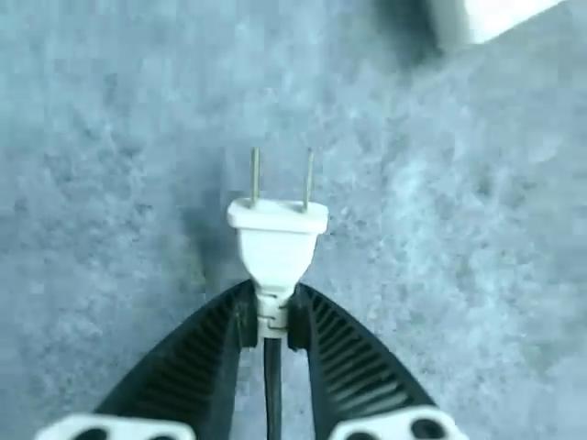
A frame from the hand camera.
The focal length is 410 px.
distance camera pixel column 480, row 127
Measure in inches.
I'd estimate 5.2in.

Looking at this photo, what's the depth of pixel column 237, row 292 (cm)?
That's 12.2cm.

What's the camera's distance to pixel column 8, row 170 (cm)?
About 12.3cm.

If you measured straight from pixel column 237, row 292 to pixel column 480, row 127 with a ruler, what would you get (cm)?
The distance is about 9.1cm.

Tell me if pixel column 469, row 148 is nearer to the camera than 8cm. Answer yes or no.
no

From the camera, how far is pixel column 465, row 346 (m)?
I'd say 0.149m.

